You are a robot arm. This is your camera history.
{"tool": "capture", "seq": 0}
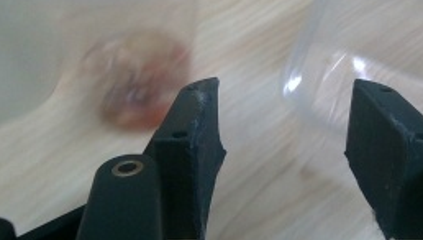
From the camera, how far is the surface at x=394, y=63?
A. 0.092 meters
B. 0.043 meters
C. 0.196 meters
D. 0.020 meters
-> C.
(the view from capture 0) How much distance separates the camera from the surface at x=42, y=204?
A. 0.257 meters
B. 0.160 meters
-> B.
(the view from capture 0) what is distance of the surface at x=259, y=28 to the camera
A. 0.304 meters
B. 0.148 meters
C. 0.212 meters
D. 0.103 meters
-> C.
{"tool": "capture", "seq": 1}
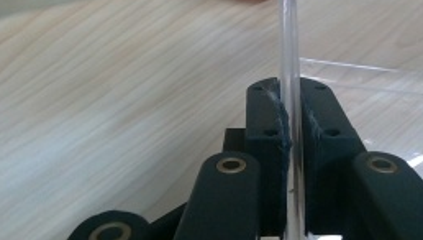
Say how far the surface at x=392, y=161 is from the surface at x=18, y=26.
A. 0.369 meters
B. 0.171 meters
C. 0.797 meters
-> B.
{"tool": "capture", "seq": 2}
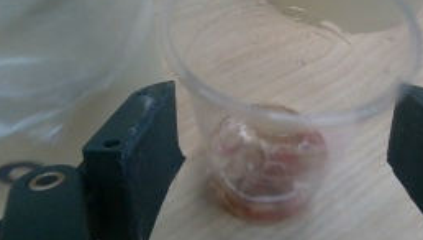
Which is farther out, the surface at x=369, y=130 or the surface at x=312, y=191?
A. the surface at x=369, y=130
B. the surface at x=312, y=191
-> A.
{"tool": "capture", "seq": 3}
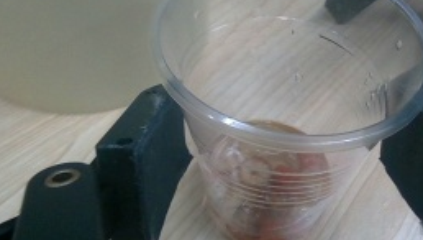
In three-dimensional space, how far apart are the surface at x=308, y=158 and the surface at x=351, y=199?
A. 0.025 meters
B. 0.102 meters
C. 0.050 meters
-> B.
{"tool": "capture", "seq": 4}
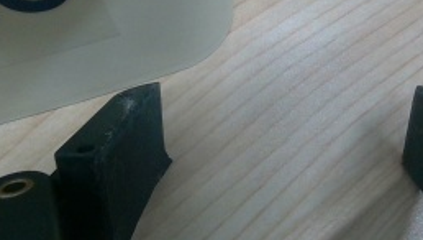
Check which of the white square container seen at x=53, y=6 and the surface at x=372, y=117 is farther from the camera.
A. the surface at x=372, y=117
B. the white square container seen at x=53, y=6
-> A.
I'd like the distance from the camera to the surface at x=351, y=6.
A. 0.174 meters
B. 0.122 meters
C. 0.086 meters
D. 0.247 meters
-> B.
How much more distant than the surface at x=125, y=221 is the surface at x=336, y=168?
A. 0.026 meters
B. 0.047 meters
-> A.
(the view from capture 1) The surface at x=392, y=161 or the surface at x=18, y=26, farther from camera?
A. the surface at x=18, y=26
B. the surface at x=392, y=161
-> A.
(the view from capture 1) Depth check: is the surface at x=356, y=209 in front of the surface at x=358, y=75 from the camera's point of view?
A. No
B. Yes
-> B.
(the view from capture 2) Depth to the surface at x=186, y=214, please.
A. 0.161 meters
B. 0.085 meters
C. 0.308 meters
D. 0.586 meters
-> A.
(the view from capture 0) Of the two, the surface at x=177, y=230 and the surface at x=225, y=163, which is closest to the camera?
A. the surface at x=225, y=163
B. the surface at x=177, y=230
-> B.
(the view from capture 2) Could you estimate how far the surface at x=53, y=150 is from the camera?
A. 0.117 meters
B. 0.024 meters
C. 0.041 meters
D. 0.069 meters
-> A.
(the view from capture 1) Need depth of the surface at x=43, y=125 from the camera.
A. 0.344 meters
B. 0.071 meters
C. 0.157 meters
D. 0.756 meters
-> C.
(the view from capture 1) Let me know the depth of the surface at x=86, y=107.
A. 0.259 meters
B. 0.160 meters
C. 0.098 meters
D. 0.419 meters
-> B.
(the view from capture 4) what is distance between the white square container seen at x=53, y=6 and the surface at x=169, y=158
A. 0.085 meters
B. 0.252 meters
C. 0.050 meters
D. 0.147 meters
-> C.
